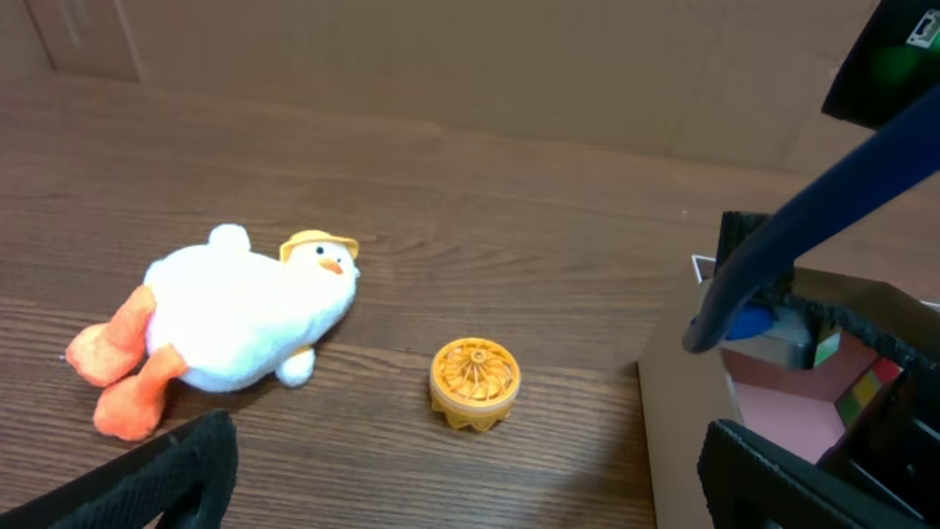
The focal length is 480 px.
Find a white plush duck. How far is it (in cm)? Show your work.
Position in the image: (229, 313)
Endpoints: (193, 246), (241, 386)
Size in the image = √((241 − 193)² + (386 − 246)²) = 148 px
Physical size ≈ 7.8 cm
Distance from the camera = focal length × physical size ÷ size in the image = 480 × 7.8 ÷ 148 = 25.3 cm
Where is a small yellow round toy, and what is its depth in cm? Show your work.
Position in the image: (475, 368)
Endpoints: (475, 338), (475, 429)
Size in the image = 429 − 338 = 91 px
Physical size ≈ 5.4 cm
Distance from the camera = focal length × physical size ÷ size in the image = 480 × 5.4 ÷ 91 = 28.5 cm
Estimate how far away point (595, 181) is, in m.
0.526
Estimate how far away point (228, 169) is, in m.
0.457
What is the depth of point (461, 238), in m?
0.414
